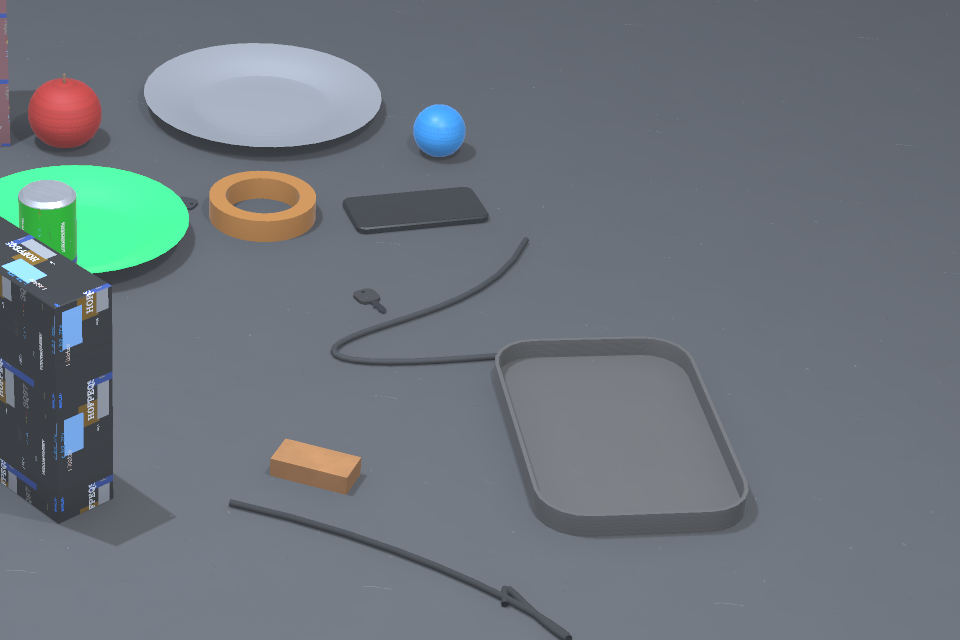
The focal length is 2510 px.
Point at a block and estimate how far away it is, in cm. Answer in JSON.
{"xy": [315, 466], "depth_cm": 216.3}
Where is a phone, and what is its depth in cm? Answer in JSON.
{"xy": [415, 210], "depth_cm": 259.4}
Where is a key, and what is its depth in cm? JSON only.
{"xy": [369, 298], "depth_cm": 244.3}
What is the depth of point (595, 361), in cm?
237.2
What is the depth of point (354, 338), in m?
2.378
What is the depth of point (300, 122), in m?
2.759
